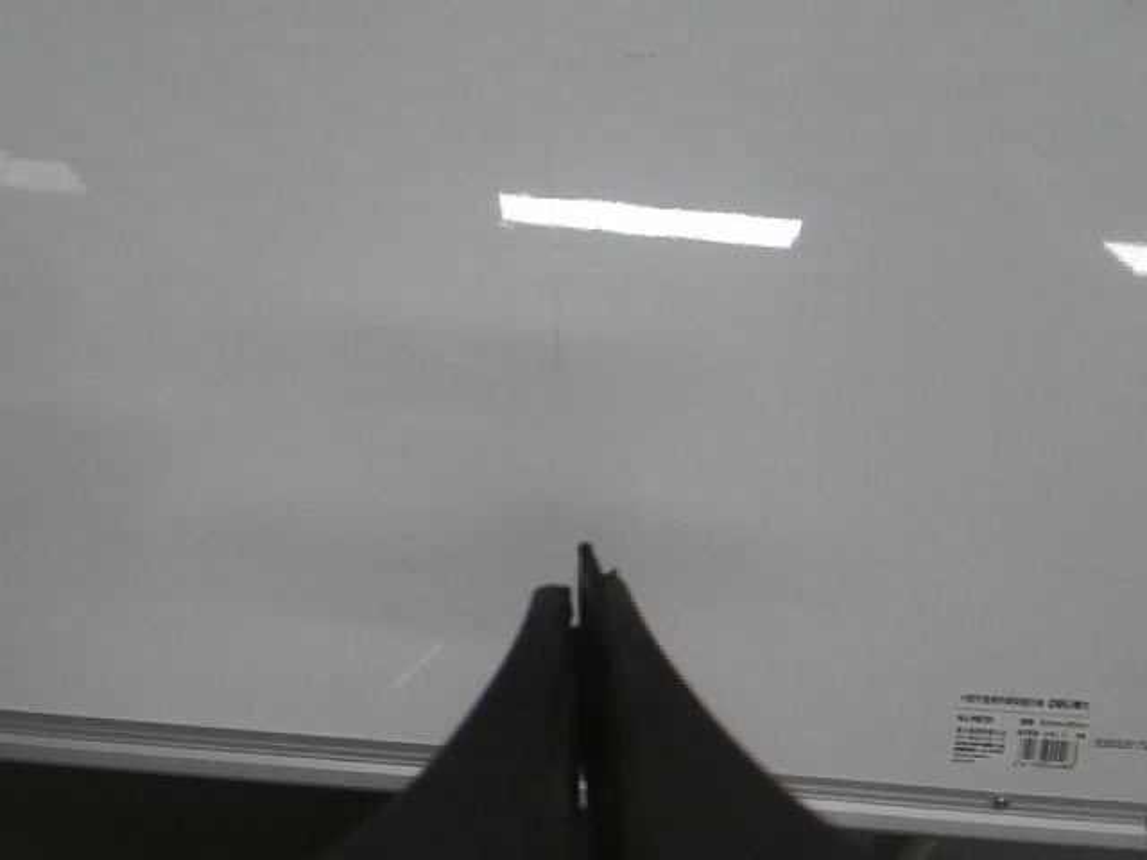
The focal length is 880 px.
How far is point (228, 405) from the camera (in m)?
0.305
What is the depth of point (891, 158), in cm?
29.3
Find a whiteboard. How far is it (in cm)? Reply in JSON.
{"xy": [325, 411], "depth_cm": 30.5}
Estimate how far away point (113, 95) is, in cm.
29.2
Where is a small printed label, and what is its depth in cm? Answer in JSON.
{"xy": [1009, 730], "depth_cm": 32.3}
